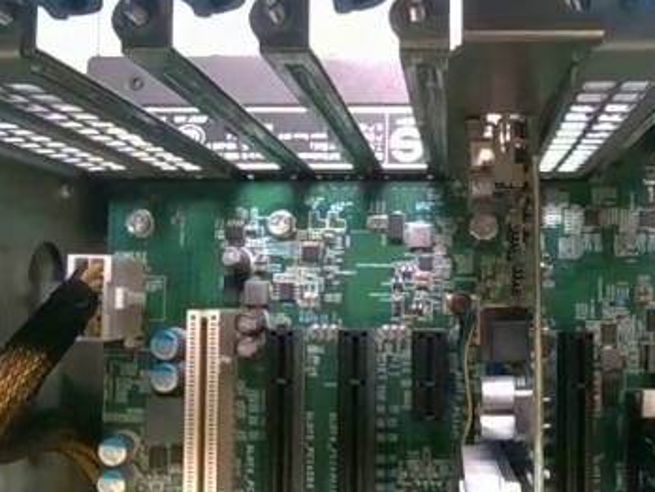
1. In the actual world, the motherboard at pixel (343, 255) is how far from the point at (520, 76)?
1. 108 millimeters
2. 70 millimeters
1
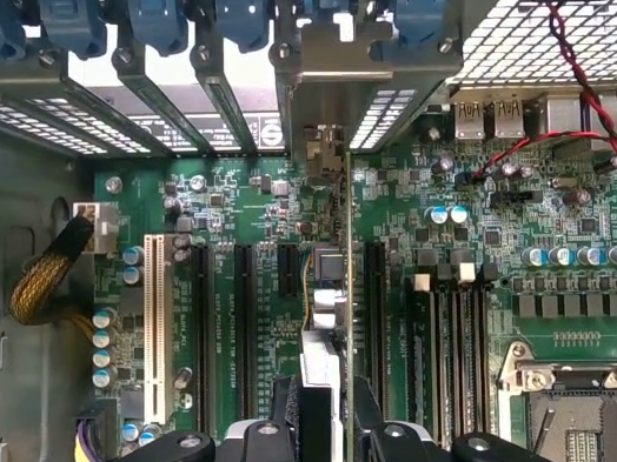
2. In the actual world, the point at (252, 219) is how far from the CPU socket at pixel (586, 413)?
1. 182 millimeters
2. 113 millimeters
1
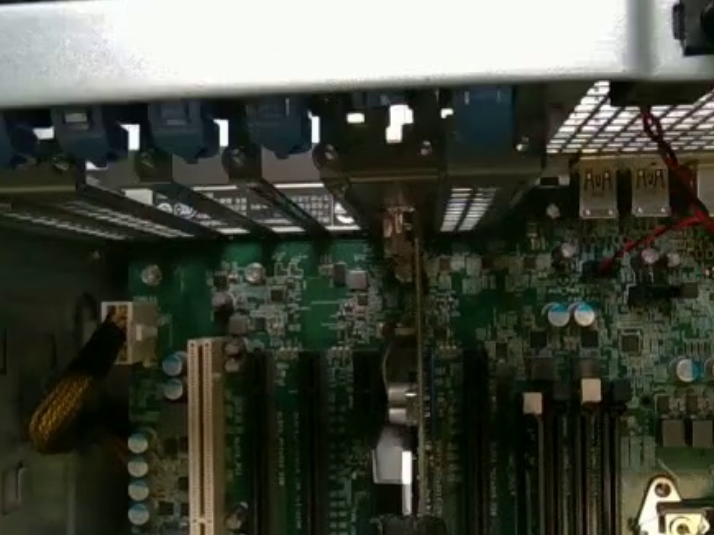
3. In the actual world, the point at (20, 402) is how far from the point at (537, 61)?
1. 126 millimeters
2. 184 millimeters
2
